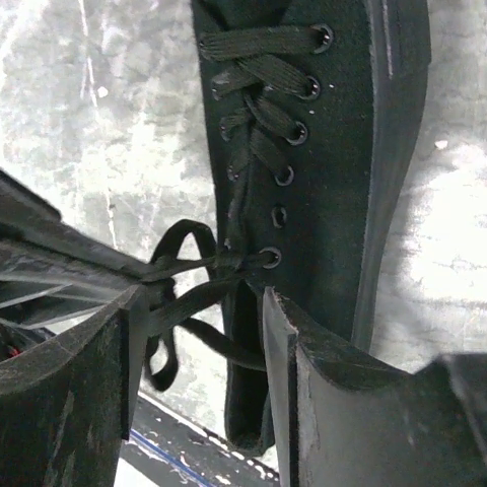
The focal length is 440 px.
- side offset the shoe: Right: 4cm.
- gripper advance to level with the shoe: 6cm.
